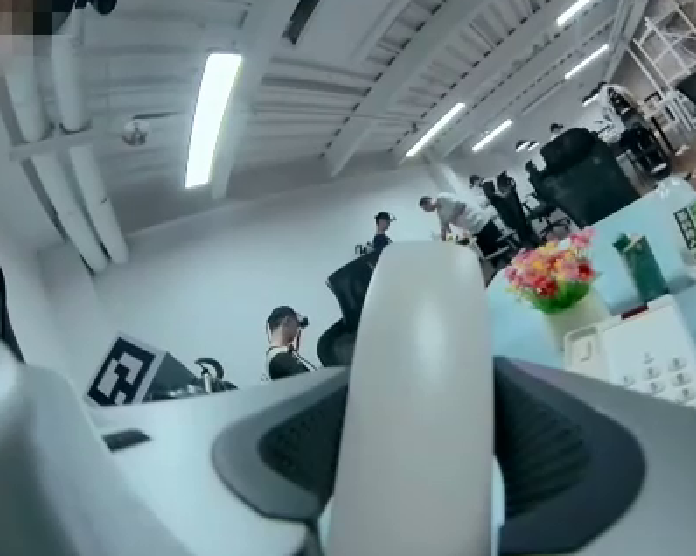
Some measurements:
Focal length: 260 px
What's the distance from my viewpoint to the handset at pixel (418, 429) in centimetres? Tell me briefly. Depth: 8 centimetres.
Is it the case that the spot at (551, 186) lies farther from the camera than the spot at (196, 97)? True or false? false
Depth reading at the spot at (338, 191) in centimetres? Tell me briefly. The spot at (338, 191) sits about 363 centimetres away.
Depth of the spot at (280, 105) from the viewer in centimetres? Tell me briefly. I'd say 235 centimetres.
